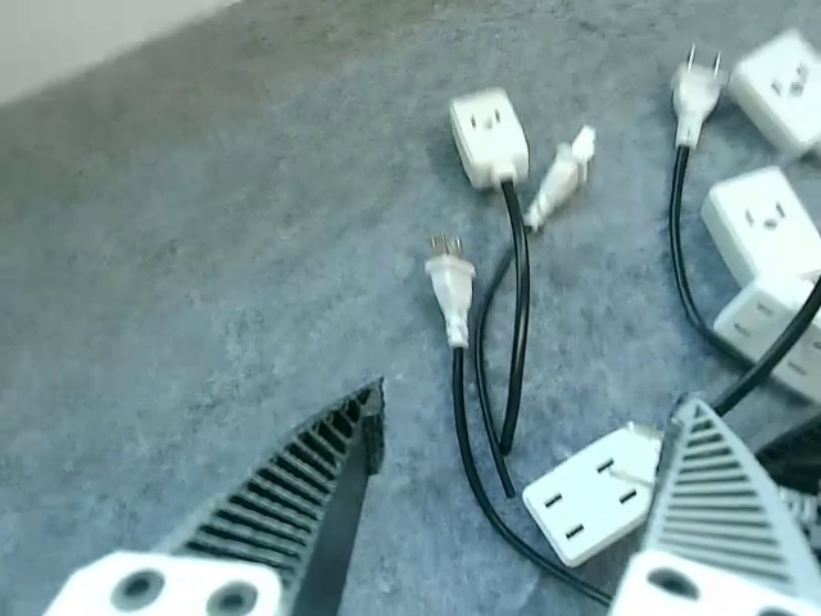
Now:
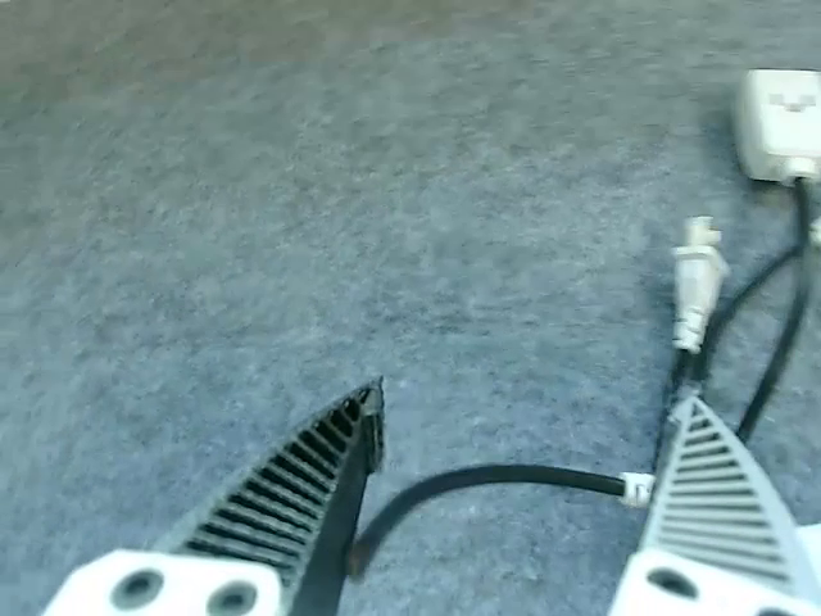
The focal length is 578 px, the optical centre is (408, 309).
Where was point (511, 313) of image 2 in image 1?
[316, 361]
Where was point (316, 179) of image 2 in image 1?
[115, 295]
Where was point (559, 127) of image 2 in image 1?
[321, 188]
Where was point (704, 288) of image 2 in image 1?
[457, 291]
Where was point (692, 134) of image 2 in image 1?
[427, 164]
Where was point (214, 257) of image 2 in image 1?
[32, 399]
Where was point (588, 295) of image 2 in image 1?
[375, 325]
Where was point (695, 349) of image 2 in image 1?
[465, 343]
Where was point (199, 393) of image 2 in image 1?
[45, 535]
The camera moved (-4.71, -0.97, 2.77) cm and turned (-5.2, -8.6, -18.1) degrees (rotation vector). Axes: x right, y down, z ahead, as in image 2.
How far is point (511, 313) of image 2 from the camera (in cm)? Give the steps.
In image 1: (316, 361)
Lens distortion: small
With the camera's turn undone = (316, 361) rotated by (5.2, 8.6, 18.1) degrees = (399, 292)
Parallax in x = 399 − 511 = -112 px
Pixels from centre = 399 − 408 = -9 px
Depth = (focal length × move right − pixels from centre × move ahead) / parallax = (578 × (-4.71) − (-9) × 2.77) / (-112) = (-2722.38 − (-24.93)) / (-112) = -2697.45 / (-112) = 24.1 cm
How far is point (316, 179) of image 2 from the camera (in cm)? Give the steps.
In image 1: (115, 295)
Lens distortion: small
With the camera's turn undone = (115, 295) rotated by (5.2, 8.6, 18.1) degrees = (238, 172)
Parallax in x = 238 − 316 = -78 px
Pixels from centre = 238 − 408 = -170 px
Depth = (focal length × move right − pixels from centre × move ahead) / parallax = (578 × (-4.71) − (-170) × 2.77) / (-78) = (-2722.38 − (-470.9)) / (-78) = -2251.48 / (-78) = 28.9 cm
